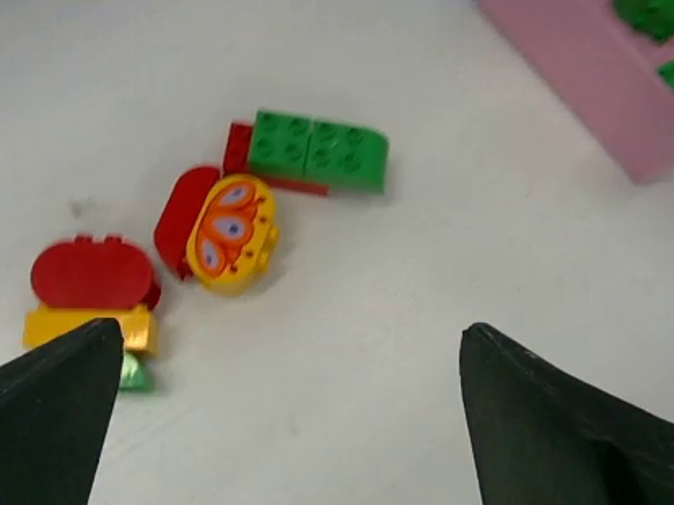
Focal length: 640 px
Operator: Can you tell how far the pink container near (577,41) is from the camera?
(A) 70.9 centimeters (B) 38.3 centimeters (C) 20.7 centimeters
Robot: B
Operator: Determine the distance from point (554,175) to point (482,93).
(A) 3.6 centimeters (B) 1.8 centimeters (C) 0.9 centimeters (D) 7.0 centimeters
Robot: D
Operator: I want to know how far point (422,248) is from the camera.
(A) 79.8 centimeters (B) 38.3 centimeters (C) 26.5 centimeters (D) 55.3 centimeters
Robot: B
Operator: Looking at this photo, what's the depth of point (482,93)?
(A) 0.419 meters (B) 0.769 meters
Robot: A
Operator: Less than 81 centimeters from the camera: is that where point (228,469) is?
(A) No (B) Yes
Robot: B
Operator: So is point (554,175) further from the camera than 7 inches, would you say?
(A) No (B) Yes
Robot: B
